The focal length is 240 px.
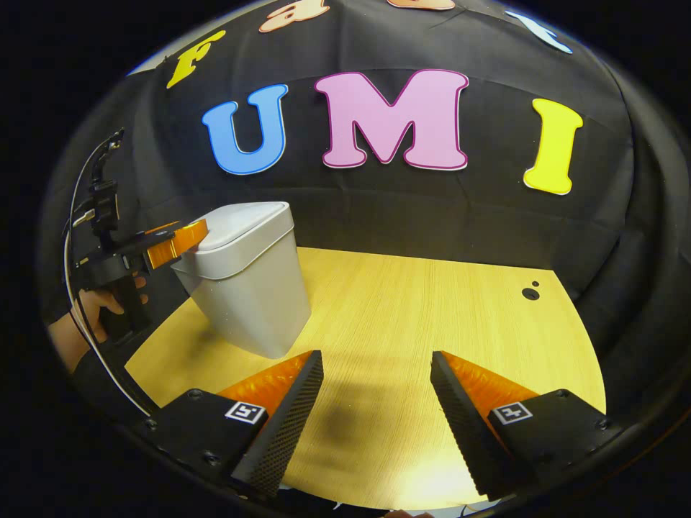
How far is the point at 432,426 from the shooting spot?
247 mm

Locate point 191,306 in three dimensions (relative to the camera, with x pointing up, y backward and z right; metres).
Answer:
(-0.159, -0.577, -0.482)

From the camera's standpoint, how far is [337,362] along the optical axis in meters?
0.393

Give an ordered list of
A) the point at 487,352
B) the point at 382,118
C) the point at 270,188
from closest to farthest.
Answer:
the point at 487,352, the point at 382,118, the point at 270,188

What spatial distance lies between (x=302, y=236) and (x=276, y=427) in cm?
70.9

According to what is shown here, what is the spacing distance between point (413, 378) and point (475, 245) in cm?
44.6

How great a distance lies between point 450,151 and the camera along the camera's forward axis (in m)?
0.421

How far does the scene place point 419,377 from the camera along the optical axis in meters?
0.340

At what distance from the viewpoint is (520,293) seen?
48.0 centimetres

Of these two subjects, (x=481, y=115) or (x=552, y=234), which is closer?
(x=481, y=115)

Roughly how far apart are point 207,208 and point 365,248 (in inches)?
24.18

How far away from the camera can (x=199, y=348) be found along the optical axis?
435 mm

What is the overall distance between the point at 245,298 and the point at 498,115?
0.631 m

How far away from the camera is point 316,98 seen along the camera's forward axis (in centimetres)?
41.7

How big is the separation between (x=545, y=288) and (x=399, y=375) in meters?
0.522

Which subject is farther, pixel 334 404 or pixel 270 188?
pixel 270 188

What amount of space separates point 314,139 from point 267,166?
0.165 meters

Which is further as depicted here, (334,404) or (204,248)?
(334,404)

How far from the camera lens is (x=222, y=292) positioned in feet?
0.964

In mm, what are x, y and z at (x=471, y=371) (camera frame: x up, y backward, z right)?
(-71, -99, 68)

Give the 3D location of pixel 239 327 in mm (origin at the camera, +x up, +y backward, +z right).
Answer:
(-132, -353, -188)

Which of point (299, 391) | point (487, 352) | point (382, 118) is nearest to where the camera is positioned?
point (299, 391)

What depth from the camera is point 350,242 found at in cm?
70.6
